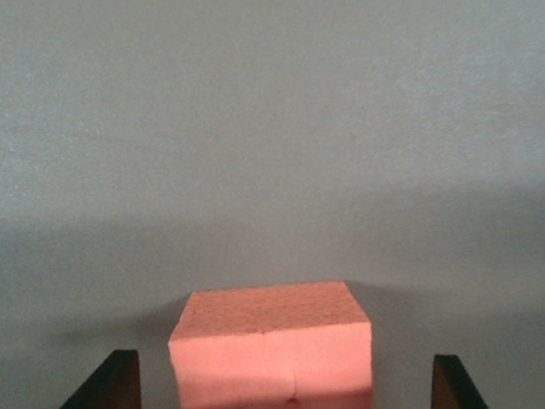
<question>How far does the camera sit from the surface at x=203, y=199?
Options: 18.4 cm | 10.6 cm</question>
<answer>18.4 cm</answer>
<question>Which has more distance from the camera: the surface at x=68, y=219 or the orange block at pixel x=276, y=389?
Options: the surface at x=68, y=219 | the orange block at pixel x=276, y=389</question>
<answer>the surface at x=68, y=219</answer>
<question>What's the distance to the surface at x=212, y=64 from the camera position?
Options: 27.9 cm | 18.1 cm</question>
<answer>18.1 cm</answer>
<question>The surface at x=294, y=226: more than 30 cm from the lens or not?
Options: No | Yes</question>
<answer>No</answer>
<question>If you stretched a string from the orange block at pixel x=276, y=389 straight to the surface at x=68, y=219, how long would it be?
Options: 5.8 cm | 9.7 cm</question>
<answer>9.7 cm</answer>
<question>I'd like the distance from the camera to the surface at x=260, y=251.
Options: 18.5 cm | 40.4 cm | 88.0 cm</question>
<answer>18.5 cm</answer>
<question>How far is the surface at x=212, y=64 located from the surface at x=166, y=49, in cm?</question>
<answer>1.7 cm.</answer>
